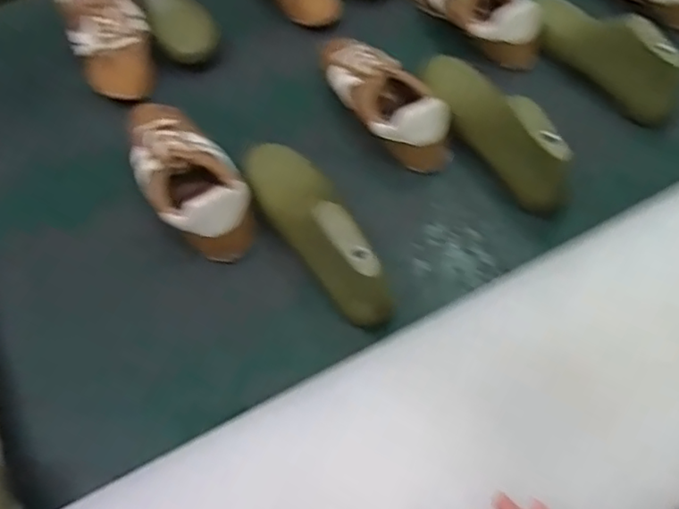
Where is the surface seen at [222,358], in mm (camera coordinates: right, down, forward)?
(-124, 112, 638)

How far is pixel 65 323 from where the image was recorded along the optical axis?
62.0 cm

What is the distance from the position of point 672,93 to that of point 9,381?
800 millimetres

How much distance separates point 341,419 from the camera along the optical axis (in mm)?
528

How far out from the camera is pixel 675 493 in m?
0.459

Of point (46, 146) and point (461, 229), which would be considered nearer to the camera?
point (461, 229)

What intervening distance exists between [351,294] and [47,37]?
61.7 centimetres

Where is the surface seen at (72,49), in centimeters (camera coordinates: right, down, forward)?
(-37.4, -28.7, 87.3)

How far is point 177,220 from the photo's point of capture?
0.649 m

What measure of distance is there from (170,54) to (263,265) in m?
0.382

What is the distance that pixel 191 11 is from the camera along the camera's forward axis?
2.869 ft

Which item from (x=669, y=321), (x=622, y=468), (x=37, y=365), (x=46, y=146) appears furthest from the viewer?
(x=46, y=146)

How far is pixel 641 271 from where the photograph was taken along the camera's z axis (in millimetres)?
544

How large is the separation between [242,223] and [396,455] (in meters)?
0.317

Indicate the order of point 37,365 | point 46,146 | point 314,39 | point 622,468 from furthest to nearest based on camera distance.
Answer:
point 314,39 → point 46,146 → point 37,365 → point 622,468

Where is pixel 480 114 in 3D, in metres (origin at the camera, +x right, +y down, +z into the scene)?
(0.159, -0.156, 0.677)

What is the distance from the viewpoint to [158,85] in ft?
2.835

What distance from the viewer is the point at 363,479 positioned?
506 millimetres

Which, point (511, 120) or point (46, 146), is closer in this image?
point (511, 120)

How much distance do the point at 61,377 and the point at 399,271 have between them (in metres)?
0.389

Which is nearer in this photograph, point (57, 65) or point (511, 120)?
point (511, 120)

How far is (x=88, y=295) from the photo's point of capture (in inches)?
25.14

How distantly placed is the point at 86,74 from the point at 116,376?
1.549 feet
